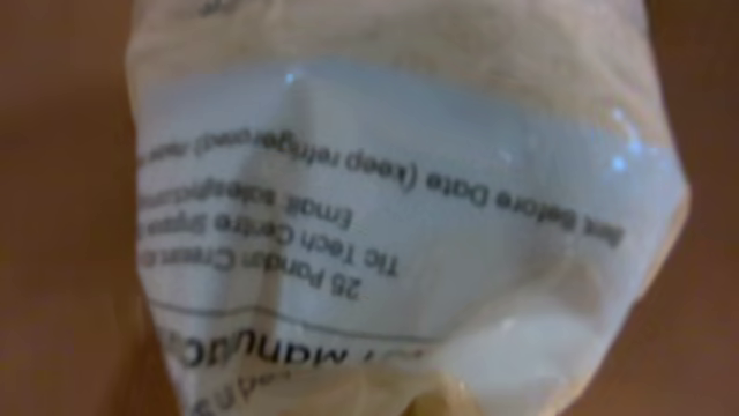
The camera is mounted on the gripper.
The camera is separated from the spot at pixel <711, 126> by 0.32 metres.
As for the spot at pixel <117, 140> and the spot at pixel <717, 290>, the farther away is the spot at pixel <117, 140>.
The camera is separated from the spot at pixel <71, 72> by 0.28 metres.
